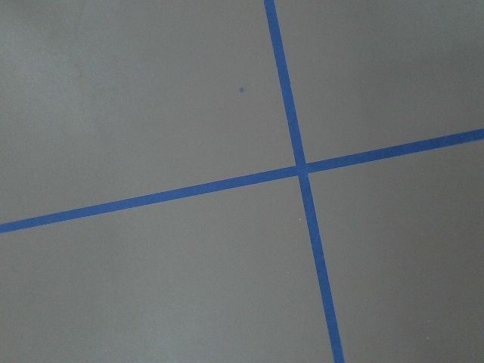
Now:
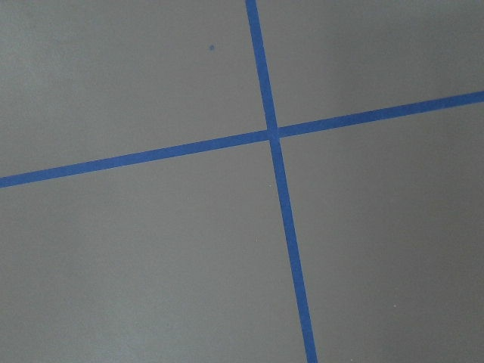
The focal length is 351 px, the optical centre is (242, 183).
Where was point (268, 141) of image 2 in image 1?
[297, 177]
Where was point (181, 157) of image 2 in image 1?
[215, 193]
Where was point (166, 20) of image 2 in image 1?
[199, 66]
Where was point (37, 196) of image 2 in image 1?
[84, 230]
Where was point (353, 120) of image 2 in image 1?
[380, 155]
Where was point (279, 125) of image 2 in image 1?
[307, 161]
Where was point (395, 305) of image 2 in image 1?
[428, 337]
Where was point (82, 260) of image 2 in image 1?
[124, 290]
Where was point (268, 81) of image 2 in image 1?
[296, 119]
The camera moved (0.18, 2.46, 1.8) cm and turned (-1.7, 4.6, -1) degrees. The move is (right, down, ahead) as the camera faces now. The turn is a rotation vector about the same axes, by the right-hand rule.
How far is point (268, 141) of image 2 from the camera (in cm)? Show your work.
Match in image 1: (297, 177)
Lens distortion: small
Corrected for the turn = (297, 177) rotated by (1.7, -4.6, 1) degrees = (269, 167)
Disparity in y = 167 - 141 = 26 px
Pixels from centre = 167 - 183 = -16 px
Depth = (focal length * move down - pixels from centre * move ahead) / disparity = (351 * 2.46 - (-16) * 1.8) / 26 = (863.46 - (-28.8)) / 26 = 892.26 / 26 = 34.3 cm
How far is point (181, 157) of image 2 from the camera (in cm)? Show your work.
Match in image 1: (215, 193)
Lens distortion: small
Corrected for the turn = (215, 193) rotated by (1.7, -4.6, 1) degrees = (186, 182)
Disparity in y = 182 - 157 = 25 px
Pixels from centre = 182 - 183 = -1 px
Depth = (focal length * move down - pixels from centre * move ahead) / disparity = (351 * 2.46 - (-1) * 1.8) / 25 = (863.46 - (-1.8)) / 25 = 865.26 / 25 = 34.6 cm
